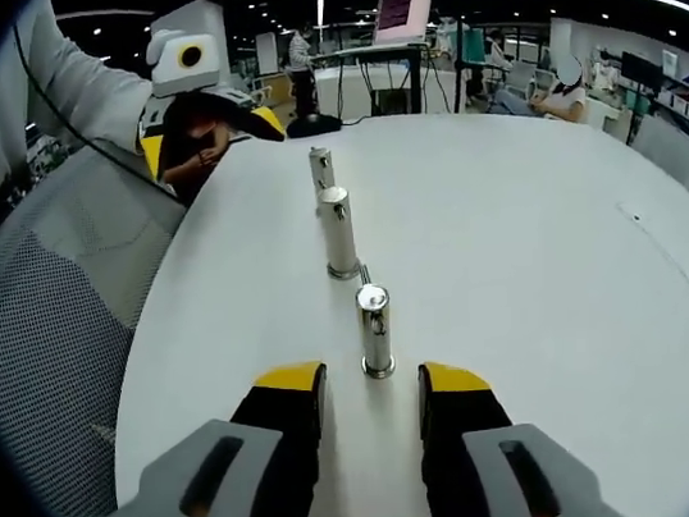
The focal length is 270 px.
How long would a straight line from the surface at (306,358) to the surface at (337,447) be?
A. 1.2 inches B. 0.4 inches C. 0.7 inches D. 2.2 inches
D
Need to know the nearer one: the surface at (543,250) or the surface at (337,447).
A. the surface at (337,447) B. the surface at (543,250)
A
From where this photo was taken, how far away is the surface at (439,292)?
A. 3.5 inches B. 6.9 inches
B
